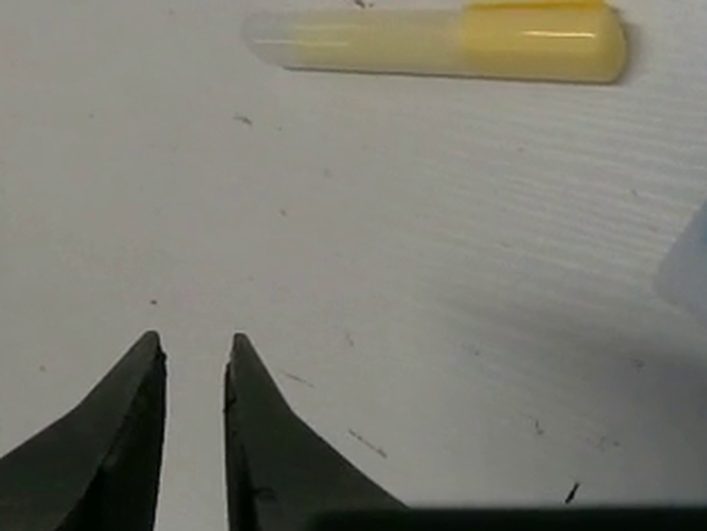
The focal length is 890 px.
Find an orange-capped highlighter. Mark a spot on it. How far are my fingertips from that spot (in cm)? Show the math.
Where the fingertips would meet: pixel (195, 350), depth ≈ 14.9 cm
Orange-capped highlighter: pixel (525, 37), depth ≈ 23.8 cm
Ahead = object depth - fingertip depth = 23.8 - 14.9 = 8.9 cm
Right of the fingertips ≈ 8.6 cm
Down from the fingertips ≈ -7.5 cm
Total distance = √(ahead² + right² + down²) = √(8.9² + 8.6² + (-7.5)²) = 14.5 cm
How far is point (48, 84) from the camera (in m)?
0.383
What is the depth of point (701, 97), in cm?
23.0
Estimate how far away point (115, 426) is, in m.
0.102
